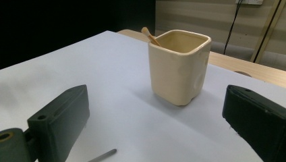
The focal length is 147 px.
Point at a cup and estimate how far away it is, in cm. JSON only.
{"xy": [179, 65], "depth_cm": 21.0}
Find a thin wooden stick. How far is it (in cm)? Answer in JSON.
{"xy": [150, 37], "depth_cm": 23.5}
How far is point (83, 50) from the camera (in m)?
0.509
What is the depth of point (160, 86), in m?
0.267
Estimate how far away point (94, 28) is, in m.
0.925
